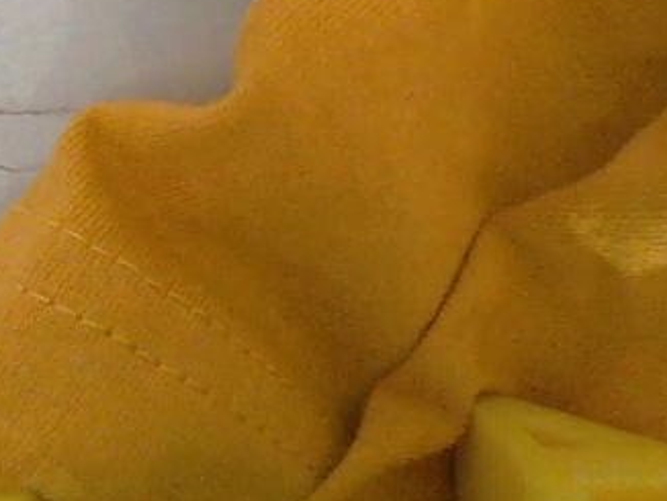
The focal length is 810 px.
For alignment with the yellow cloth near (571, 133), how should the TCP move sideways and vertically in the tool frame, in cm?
Jog 3.1 centimetres to the right and 3.5 centimetres up.
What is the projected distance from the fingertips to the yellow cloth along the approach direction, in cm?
0.9 centimetres from the fingertips.
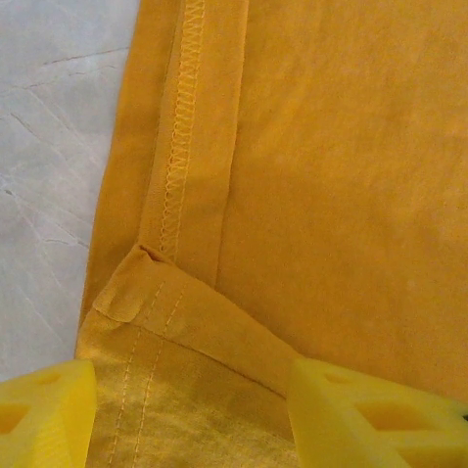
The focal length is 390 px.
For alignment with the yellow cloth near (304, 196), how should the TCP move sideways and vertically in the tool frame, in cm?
Jog 3.9 centimetres to the right and 2.6 centimetres up.
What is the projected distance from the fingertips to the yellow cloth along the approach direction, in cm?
5.6 centimetres from the fingertips.
